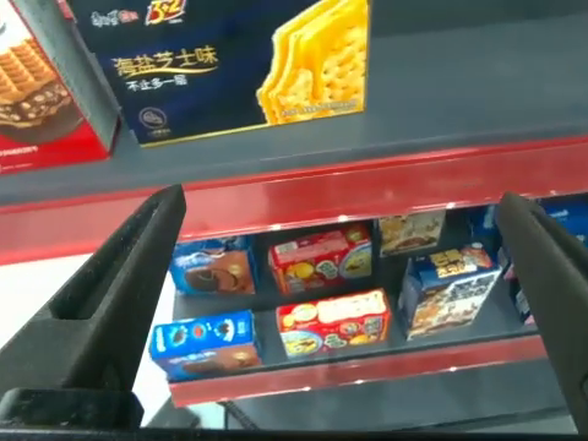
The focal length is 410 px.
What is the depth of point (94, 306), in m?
0.08
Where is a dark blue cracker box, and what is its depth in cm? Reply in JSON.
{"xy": [201, 347], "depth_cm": 51.4}
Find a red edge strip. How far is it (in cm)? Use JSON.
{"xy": [437, 360], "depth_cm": 60.8}
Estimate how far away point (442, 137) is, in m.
0.26
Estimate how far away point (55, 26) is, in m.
0.21
